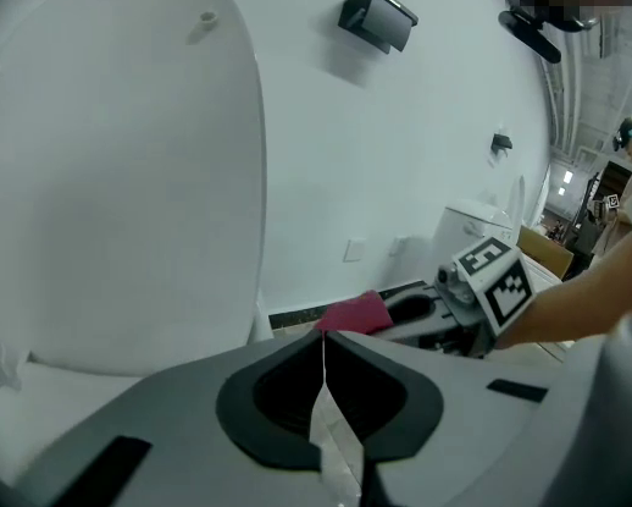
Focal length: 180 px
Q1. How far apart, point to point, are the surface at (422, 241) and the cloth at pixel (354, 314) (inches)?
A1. Around 31.2 in, point to point.

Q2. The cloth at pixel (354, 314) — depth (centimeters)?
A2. I'd estimate 19.5 cm.

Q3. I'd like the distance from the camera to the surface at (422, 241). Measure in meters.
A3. I'd estimate 0.815 m.

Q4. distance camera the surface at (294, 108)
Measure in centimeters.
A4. Around 34.9 cm.

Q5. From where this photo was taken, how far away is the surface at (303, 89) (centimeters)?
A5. Maybe 33.1 cm.

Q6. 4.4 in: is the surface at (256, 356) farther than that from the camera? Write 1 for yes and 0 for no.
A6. 0

